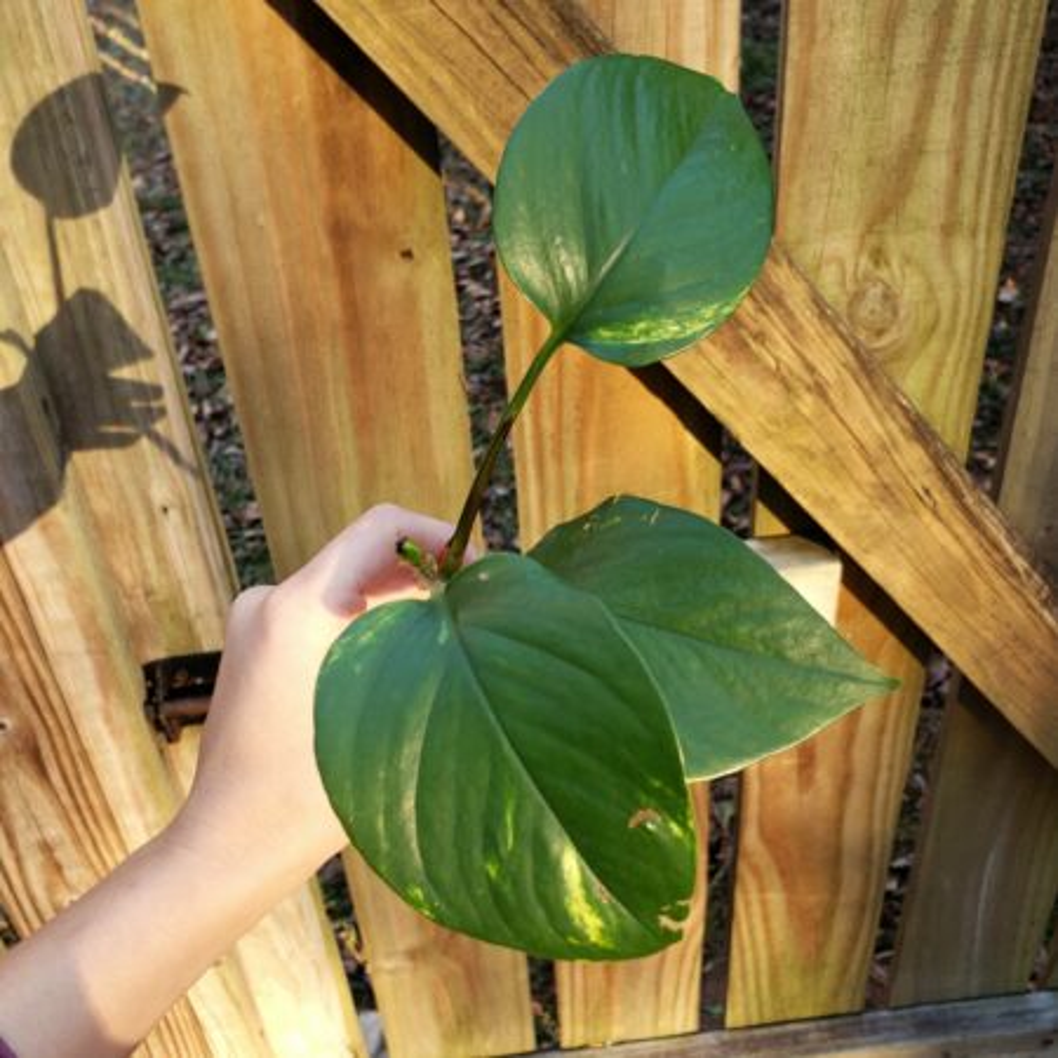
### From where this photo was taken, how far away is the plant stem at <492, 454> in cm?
Around 56.2 cm

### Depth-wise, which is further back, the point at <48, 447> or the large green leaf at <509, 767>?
The point at <48, 447>

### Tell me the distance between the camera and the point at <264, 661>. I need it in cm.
Around 69.2 cm

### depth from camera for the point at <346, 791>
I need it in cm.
Around 50.8 cm

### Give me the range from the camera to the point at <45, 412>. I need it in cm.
Around 79.4 cm

